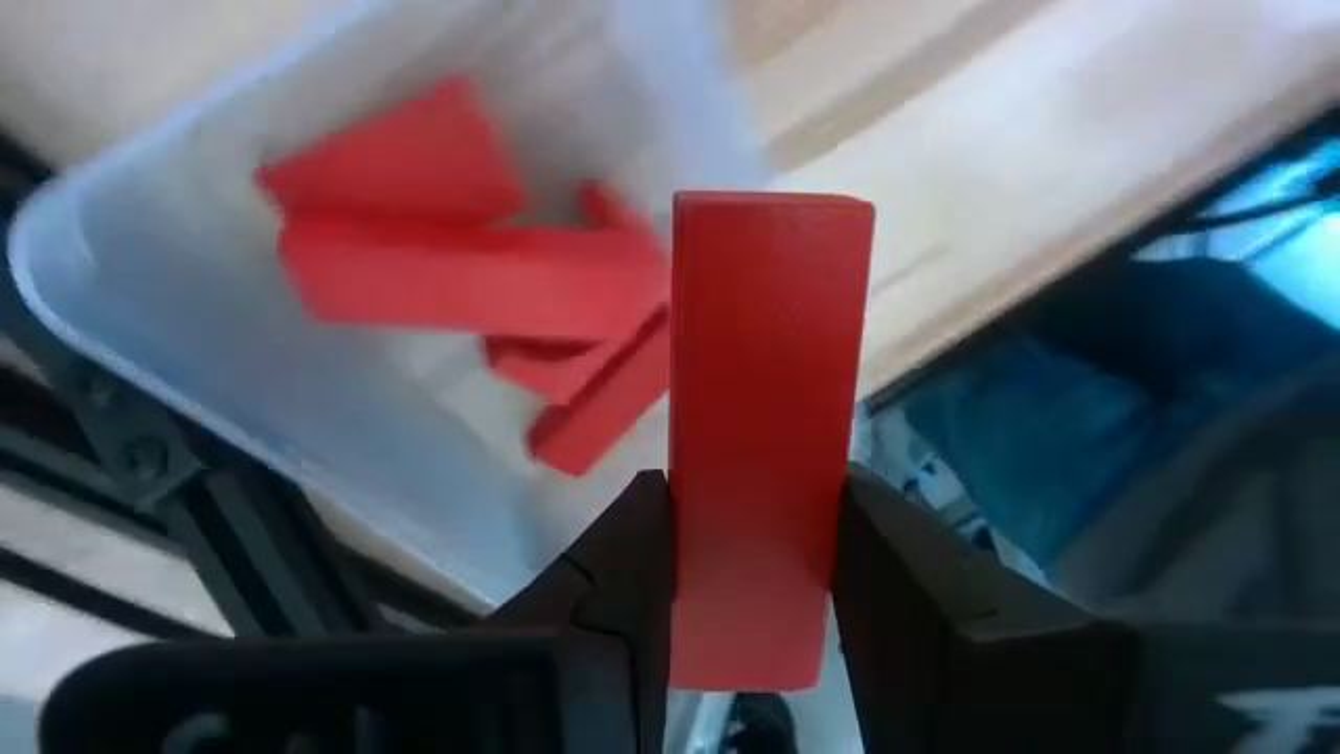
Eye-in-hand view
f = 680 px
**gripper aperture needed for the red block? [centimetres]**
About 2.4 cm

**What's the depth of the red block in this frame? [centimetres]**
About 8.9 cm

